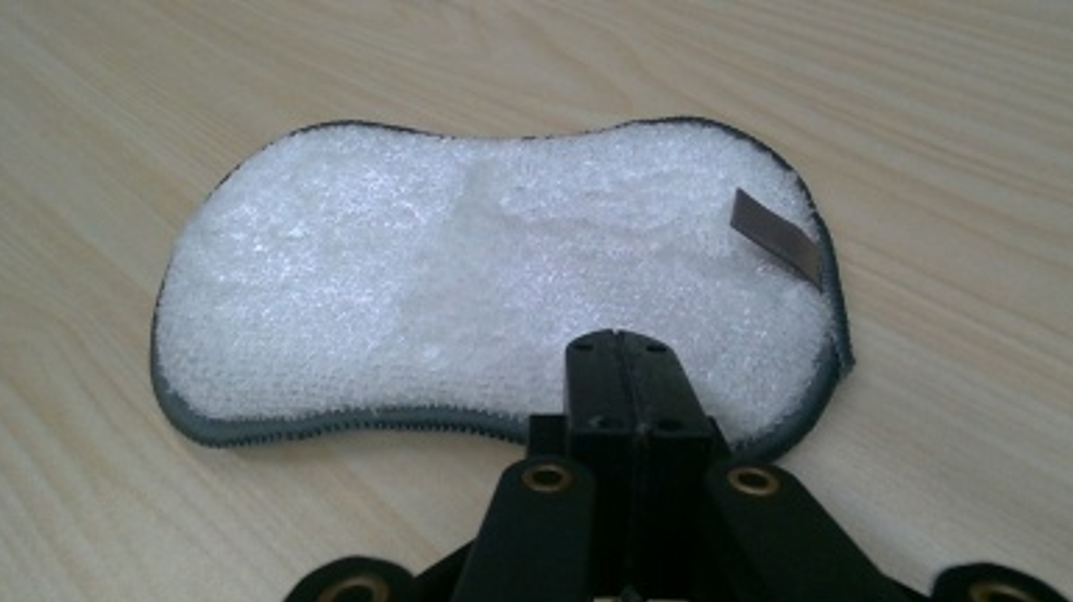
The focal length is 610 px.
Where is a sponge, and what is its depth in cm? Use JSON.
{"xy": [399, 260], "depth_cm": 15.2}
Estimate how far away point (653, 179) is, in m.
0.160
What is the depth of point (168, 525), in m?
0.139
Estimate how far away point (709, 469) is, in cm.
7.2
